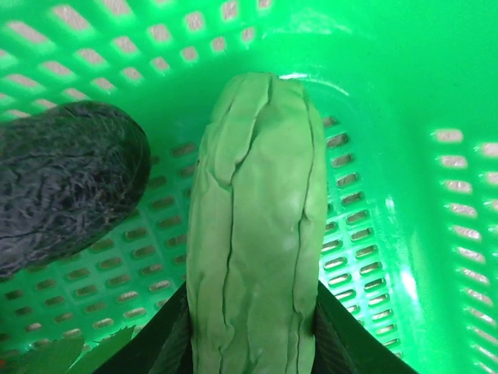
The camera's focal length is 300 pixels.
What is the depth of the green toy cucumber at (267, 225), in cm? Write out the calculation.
True span ~ 3.2 cm
Edges: (189, 219), (324, 231)
Span in the image = sqrt((324 - 189)**2 + (231 - 219)**2) = 136 px
Distance from the camera = focal length * true span / span in the image = 300 * 3.2 / 136 = 7.1 cm
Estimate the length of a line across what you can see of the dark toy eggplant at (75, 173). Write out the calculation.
True span ~ 3.5 cm
Edges: (75, 102), (75, 252)
Span in the image = 252 - 102 = 150 px
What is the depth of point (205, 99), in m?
0.09
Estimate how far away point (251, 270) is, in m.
0.07
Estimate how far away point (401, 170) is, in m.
0.10
